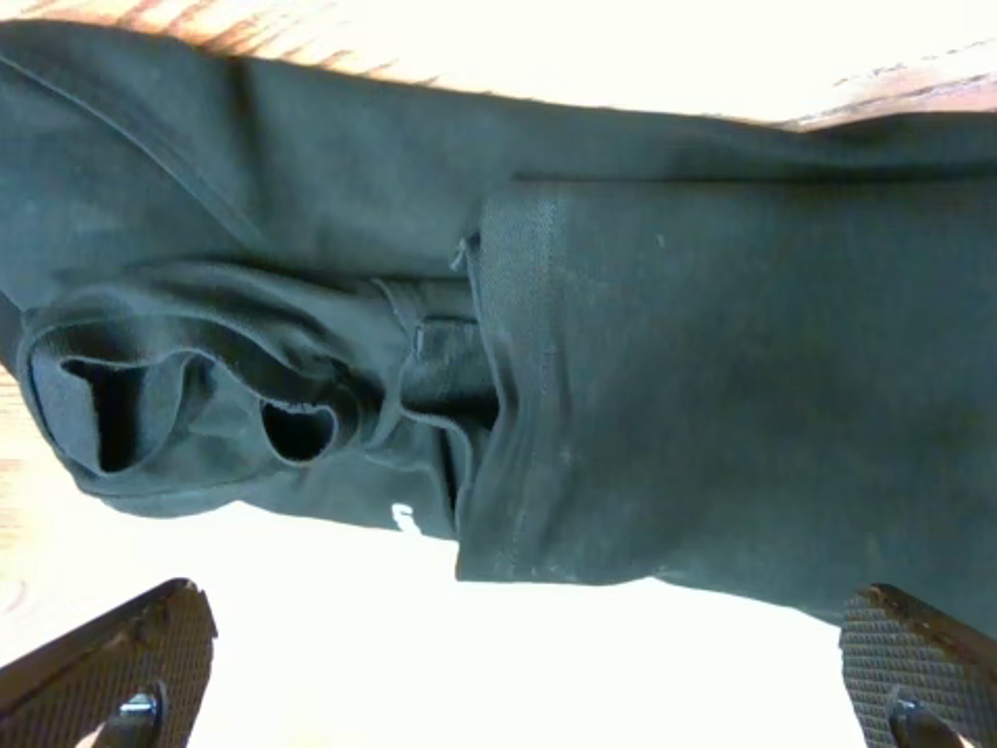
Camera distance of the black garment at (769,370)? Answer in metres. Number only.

0.205

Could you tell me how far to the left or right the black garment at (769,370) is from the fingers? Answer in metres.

right by 0.074

